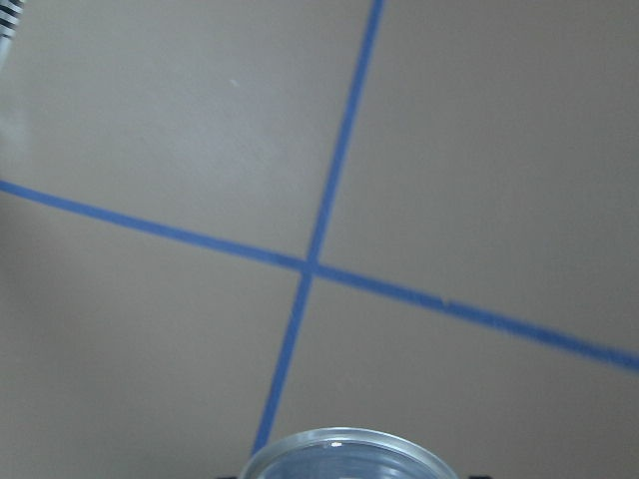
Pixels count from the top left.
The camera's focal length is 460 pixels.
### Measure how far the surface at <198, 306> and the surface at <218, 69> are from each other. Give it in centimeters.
20.8cm.

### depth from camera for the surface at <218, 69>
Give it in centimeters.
40.9cm.

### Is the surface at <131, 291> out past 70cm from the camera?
Nope.

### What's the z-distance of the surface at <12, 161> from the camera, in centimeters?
46.2cm.

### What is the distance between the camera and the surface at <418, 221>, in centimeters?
33.6cm.

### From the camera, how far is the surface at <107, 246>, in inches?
16.2in.

